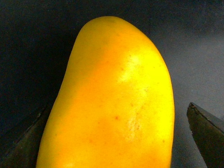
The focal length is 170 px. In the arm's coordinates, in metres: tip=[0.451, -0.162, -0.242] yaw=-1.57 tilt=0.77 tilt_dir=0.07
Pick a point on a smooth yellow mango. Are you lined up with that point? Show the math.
Smooth yellow mango: at (109, 100)
Going straight down, the gripper lands at: (114, 106)
Gap right in the picture ≈ -0.002 m
Gap up in the picture ≈ 0.001 m
Picture right, in the arm's axes = (cos(yaw), sin(yaw)) = (cos(-1.57), sin(-1.57)) = (0.001, -1.000)
Picture up, in the arm's axes = (-sin(yaw), cos(yaw)) = (1.000, 0.001)
Move = gap right * picture right + gap up * picture up = -0.002 * (0.001, -1.000) + 0.001 * (1.000, 0.001) = (0.001, 0.002) m
New position = tip + move = (0.451, -0.162) + (0.001, 0.002) = (0.452, -0.160) m
Length of the move = sqrt(0.001^2 + 0.002^2) = 0.002 m
Lined up (within 0.02 m)? 0.002 < 0.02, so yes
